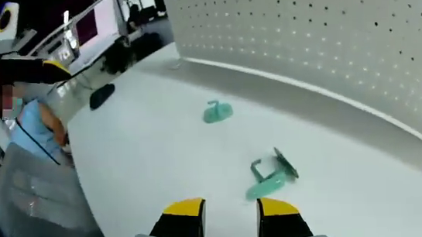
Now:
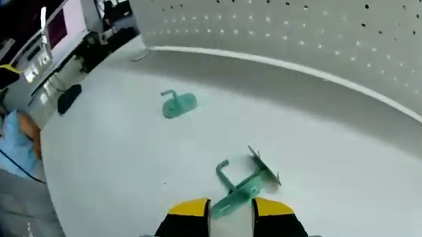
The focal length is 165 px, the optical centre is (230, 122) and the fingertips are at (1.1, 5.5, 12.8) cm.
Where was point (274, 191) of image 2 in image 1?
[293, 183]
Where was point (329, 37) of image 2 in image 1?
[341, 64]
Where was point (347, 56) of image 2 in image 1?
[355, 80]
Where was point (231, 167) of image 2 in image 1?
[262, 164]
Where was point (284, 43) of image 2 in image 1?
[305, 68]
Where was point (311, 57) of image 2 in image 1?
[327, 81]
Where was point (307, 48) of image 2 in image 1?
[323, 73]
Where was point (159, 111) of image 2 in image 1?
[199, 116]
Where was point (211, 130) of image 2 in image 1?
[245, 135]
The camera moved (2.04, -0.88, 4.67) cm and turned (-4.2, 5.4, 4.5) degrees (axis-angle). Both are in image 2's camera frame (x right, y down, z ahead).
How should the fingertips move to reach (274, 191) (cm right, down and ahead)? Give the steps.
Match in image 1: (293, 183)
Lens distortion: noticeable, but triangulation still works here
Without the rotation = (293, 183) rotated by (4.2, -5.4, -4.5) degrees = (278, 164)
Shift in y = 164 - 191 = -27 px
Pixels from centre = 164 - 122 = 42 px
Depth = (focal length * move down - pixels from centre * move ahead) / shift = (165 * (-0.88) - 42 * 4.67) / (-27) = (-145.2 - 196.14) / (-27) = -341.34 / (-27) = 12.6 cm
Right of the camera ~ 3.7 cm
Down from the camera ~ 5.7 cm
Offset = (right, down, depth) - fingertips = (3.7, 5.7, 12.6) - (1.1, 5.5, 12.8) = (2.6, 0.2, -0.2) cm
Between the fingers? maybe
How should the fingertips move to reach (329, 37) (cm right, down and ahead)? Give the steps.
Match in image 1: (341, 64)
Lens distortion: too large to triangulate
Depth ~ 16.5 cm
Right of the camera ~ 13.0 cm
Down from the camera ~ -11.1 cm
Offset = (right, down, depth) - fingertips = (13.0, -11.1, 16.5) - (1.1, 5.5, 12.8) = (11.9, -16.6, 3.7) cm
Between the fingers? no
